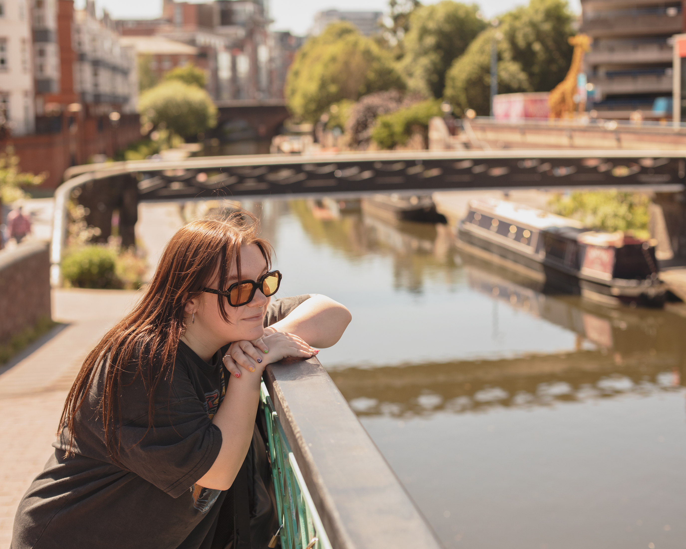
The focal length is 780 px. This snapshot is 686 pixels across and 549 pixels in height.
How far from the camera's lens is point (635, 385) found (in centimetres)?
1908

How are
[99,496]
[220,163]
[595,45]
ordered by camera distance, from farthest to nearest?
[595,45] > [220,163] > [99,496]

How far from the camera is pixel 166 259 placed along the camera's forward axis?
224 cm

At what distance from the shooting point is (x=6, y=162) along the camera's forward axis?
34.8m

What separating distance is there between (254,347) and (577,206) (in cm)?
3510

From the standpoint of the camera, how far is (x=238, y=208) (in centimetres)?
263

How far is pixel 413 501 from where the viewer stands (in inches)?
55.2

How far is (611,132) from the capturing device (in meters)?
35.4

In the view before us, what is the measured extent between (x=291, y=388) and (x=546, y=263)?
2826cm

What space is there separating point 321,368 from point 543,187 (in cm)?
2682

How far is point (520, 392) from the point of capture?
749 inches

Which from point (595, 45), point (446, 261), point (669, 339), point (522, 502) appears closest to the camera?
point (522, 502)

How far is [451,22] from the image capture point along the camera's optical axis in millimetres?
67750

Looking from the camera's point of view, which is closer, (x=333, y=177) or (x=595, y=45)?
(x=333, y=177)

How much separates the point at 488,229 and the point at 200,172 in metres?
14.2

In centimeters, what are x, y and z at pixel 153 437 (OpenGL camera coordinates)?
(-49, -42, -203)

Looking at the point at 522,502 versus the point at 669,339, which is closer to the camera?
the point at 522,502

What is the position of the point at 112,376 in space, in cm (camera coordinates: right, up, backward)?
(-61, -27, -205)

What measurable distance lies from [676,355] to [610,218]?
39.6ft

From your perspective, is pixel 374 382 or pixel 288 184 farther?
pixel 288 184

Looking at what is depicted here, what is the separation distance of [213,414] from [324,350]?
67.1ft

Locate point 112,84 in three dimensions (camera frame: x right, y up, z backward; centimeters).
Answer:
(-1955, 1610, -6619)

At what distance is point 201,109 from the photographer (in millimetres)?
77875
